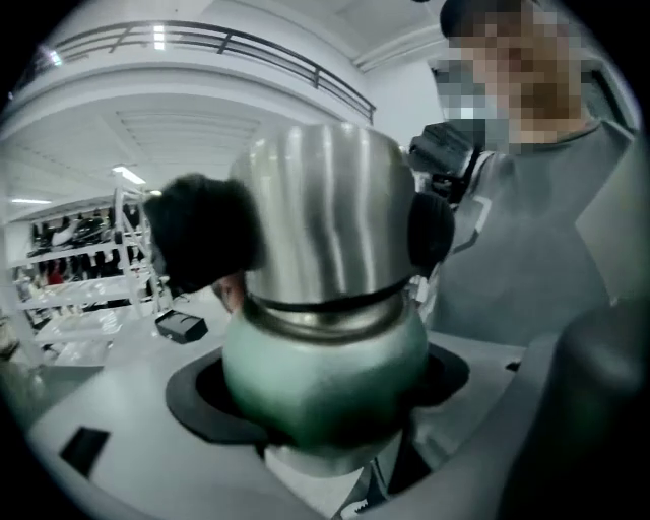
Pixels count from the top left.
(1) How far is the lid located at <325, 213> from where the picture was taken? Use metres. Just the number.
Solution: 0.082
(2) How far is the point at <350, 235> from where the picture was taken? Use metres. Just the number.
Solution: 0.083
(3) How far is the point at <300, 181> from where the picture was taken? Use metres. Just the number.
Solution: 0.080
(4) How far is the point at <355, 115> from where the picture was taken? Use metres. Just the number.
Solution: 1.633
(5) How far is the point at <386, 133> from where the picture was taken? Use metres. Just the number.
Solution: 2.281
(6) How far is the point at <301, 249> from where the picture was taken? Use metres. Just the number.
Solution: 0.083
